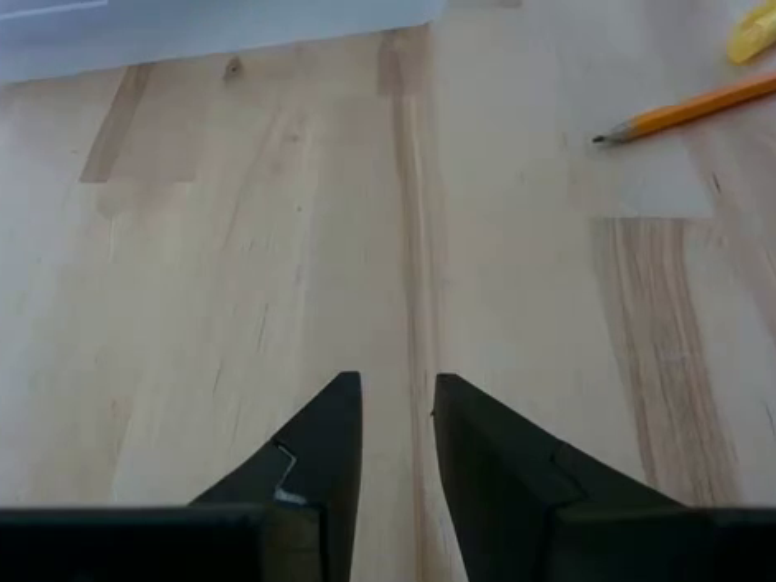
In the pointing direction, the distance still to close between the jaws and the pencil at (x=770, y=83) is 126mm.
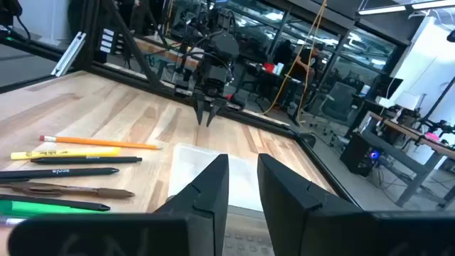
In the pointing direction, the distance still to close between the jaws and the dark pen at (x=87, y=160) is 204mm.
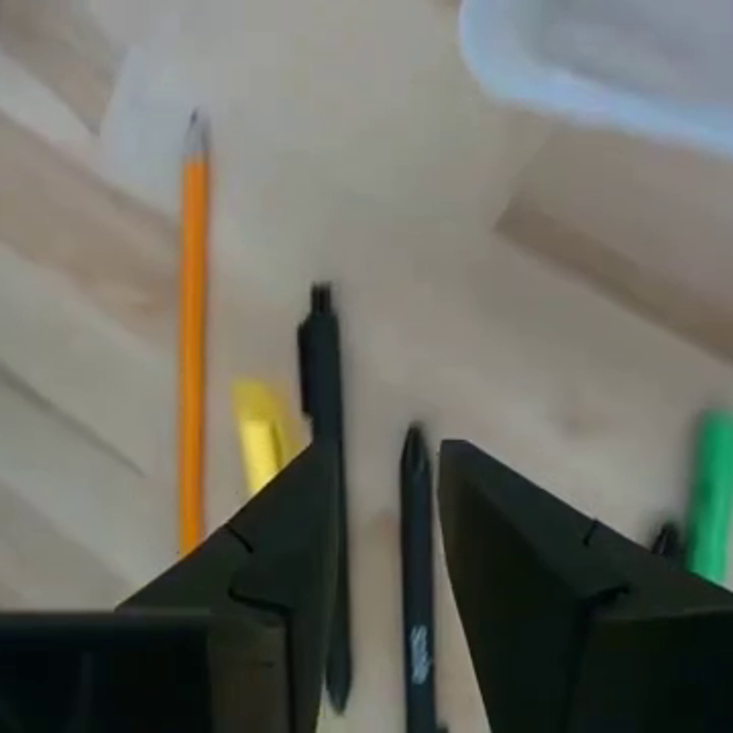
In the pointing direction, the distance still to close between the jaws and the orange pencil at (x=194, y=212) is 115mm.
